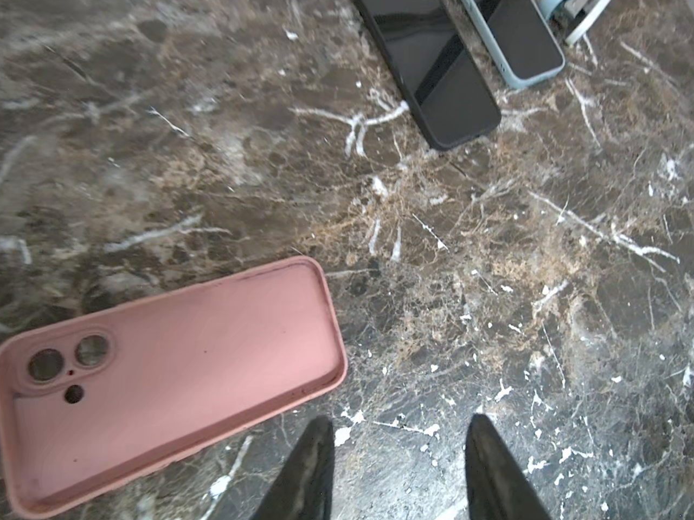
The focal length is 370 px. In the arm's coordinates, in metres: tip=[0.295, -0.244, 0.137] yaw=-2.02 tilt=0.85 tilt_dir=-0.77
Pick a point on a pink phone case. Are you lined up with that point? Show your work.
Pink phone case: pixel (227, 350)
Going straight down, the gripper lands at: (318, 401)
Offset right in the image ≈ -0.050 m
Offset up in the image ≈ 0.026 m
Image right, in the arm's axes = (cos(yaw), sin(yaw)) = (cos(-2.02), sin(-2.02)) = (-0.434, -0.901)
Image up, in the arm's axes = (-sin(yaw), cos(yaw)) = (0.901, -0.434)
Move = offset right × image right + offset up × image up = -0.050 × (-0.434, -0.901) + 0.026 × (0.901, -0.434) = (0.045, 0.034) m
Goal = tip + move = (0.295, -0.244) + (0.045, 0.034) = (0.340, -0.210) m
Length of the move = √(0.045² + 0.034²) = 0.056 m
Lined up (within 0.02 m)? 0.056 ≥ 0.02, so no
